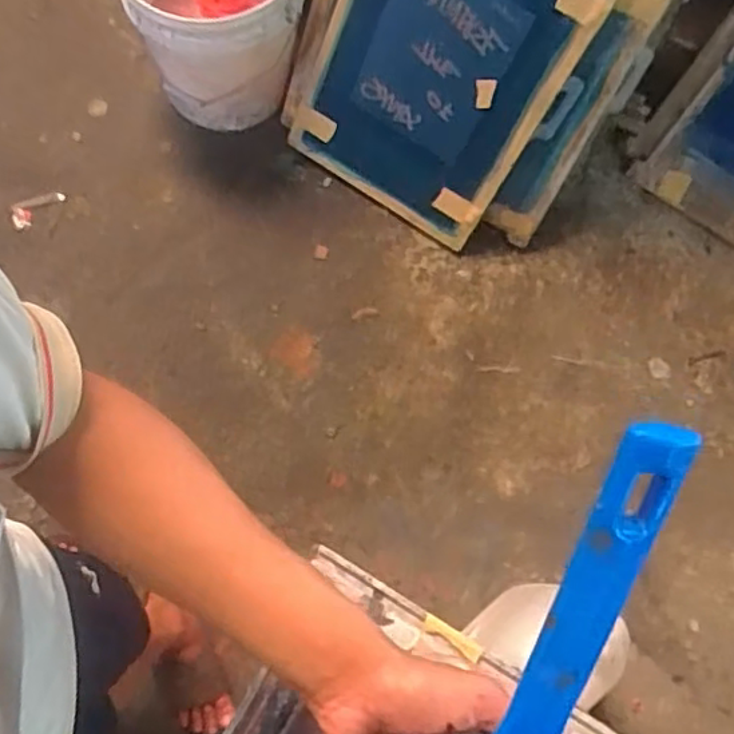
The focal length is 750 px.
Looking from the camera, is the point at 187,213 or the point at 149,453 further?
the point at 187,213

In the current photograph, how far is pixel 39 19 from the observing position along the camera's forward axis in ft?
4.927

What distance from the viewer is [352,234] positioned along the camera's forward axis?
1.474 m

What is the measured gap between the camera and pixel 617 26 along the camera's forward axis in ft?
3.841

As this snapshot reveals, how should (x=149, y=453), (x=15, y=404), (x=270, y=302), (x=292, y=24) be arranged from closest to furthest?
(x=15, y=404), (x=149, y=453), (x=292, y=24), (x=270, y=302)

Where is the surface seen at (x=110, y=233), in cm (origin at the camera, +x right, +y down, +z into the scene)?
(-51.0, -26.7, 145.0)

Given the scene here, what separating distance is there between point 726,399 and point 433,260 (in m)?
0.600

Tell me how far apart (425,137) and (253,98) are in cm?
34.4

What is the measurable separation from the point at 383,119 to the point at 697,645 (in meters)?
1.070

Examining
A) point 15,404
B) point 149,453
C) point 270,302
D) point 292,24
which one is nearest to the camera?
point 15,404

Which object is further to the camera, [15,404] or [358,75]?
[358,75]

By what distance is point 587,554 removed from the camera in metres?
0.286

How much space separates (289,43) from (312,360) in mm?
586

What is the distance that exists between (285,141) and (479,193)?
1.324ft

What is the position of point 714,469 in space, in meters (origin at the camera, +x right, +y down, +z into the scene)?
(0.621, 0.182, 1.397)

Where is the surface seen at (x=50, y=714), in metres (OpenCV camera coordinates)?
(-0.235, 0.256, 0.551)

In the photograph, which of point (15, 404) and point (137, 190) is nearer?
point (15, 404)

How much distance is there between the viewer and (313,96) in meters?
1.429

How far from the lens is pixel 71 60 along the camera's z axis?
1.486 m

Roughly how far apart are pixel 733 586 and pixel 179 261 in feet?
3.797

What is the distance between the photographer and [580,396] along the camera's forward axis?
1.457m

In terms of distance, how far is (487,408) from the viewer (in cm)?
141.0

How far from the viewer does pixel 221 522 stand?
415 millimetres
